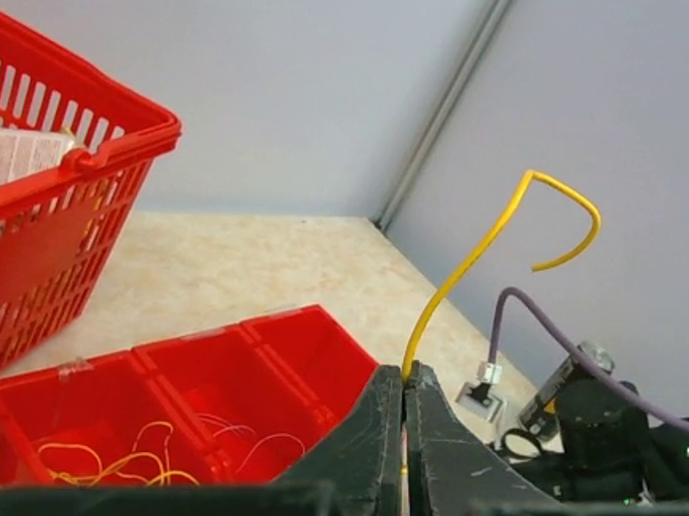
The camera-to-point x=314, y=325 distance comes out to 71.8 centimeters.
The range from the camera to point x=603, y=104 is 92.2 centimeters.
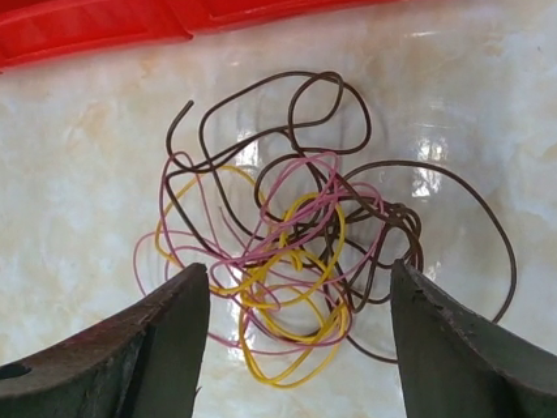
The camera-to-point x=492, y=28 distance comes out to 19.0 centimeters.
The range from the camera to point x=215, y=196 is 25.4 centimeters.
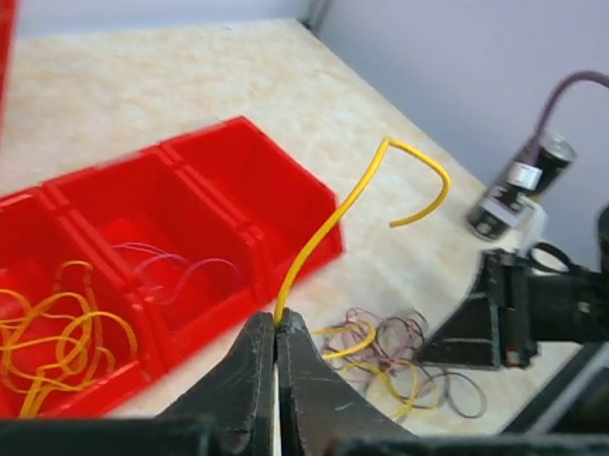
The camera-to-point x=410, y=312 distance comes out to 60.0 centimeters.
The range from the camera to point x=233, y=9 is 92.0 centimeters.
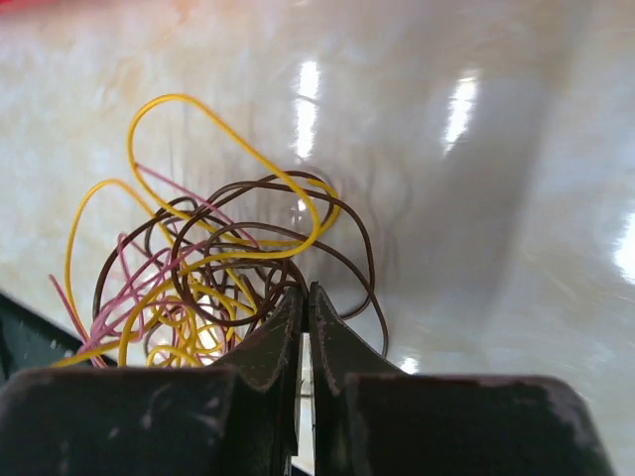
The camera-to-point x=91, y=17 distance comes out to 16.9 centimeters.
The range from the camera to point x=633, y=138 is 9.4 centimeters.
